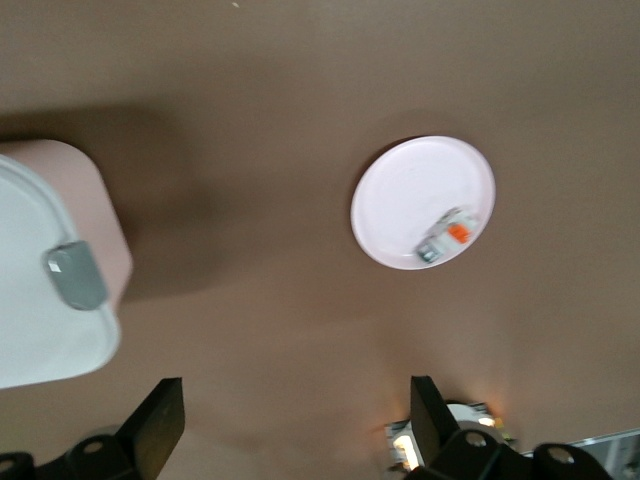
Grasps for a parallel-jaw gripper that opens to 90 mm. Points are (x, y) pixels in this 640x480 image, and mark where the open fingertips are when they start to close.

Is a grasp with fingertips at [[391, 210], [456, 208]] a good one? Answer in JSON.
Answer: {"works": false, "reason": "too_narrow"}

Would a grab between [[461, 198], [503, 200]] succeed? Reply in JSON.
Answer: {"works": true}

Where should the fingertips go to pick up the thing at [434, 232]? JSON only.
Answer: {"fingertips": [[426, 224], [488, 223]]}

